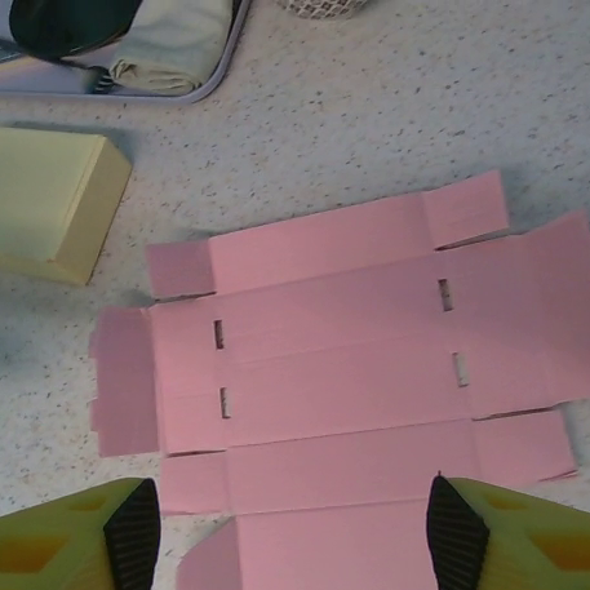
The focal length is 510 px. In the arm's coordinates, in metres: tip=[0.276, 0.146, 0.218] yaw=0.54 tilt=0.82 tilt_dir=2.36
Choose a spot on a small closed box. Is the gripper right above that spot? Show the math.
Small closed box: pixel (20, 200)
Where the gripper would land: (389, 490)
Error right in the image ≈ -0.250 m
Error up in the image ≈ 0.202 m
Image right, in the arm's axes = (cos(yaw), sin(yaw)) = (cos(0.54), sin(0.54)) = (0.858, 0.514)
Image up, in the arm's axes = (-sin(yaw), cos(yaw)) = (-0.514, 0.858)
Move = error right × image right + error up × image up = -0.250 × (0.858, 0.514) + 0.202 × (-0.514, 0.858) = (-0.318, 0.045) m
New position = tip + move = (0.276, 0.146) + (-0.318, 0.045) = (-0.042, 0.191) m
Distance to move = √((-0.318)² + 0.045²) = 0.321 m
Lined up (within 0.02 m)? 0.321 ≥ 0.02, so no
